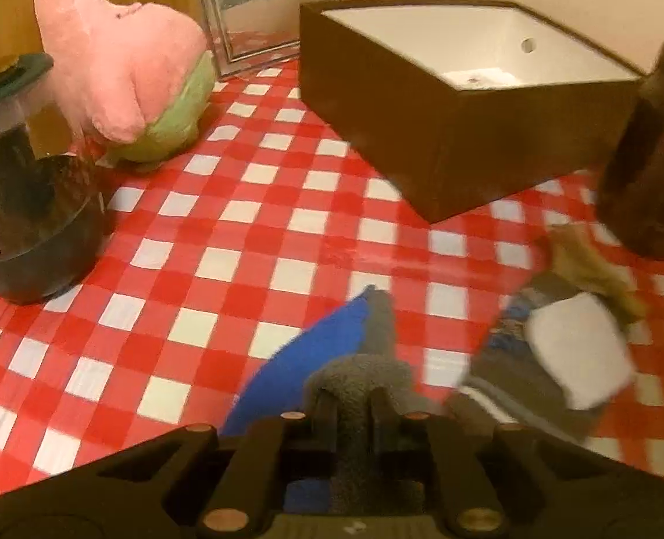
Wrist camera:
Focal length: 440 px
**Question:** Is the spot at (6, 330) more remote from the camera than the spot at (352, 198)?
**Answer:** No.

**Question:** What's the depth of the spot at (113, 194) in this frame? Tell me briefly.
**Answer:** Roughly 35.5 cm from the viewpoint.

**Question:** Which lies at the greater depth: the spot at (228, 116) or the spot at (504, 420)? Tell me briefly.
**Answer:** The spot at (228, 116) is the more distant one.

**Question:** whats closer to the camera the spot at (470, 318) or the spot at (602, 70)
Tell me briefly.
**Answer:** The spot at (470, 318), by the look of it.

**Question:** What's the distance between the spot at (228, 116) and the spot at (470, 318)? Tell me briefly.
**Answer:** I'd say 32.7 cm.

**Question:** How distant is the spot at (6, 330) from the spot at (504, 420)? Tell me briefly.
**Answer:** Looks like 34.7 cm.

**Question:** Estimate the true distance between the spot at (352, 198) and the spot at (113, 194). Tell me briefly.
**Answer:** 21.5 cm

